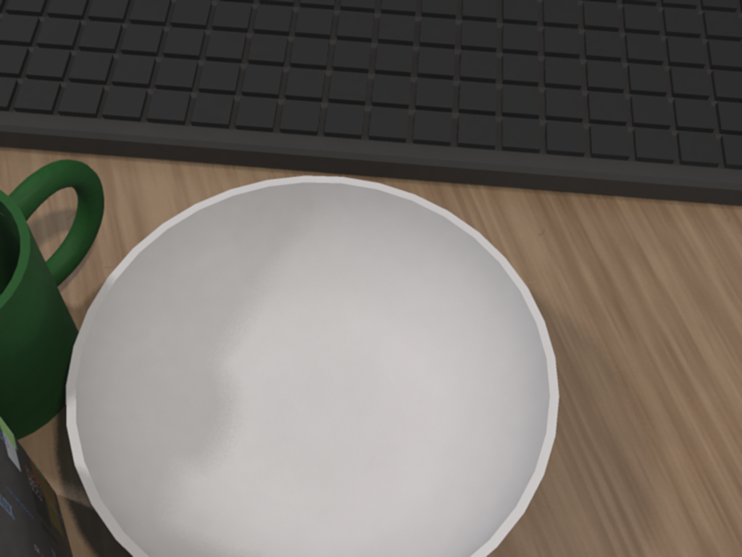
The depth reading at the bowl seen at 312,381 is 36.7 cm.
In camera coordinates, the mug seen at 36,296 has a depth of 31.6 cm.
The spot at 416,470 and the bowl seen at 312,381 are 5.2 cm apart.
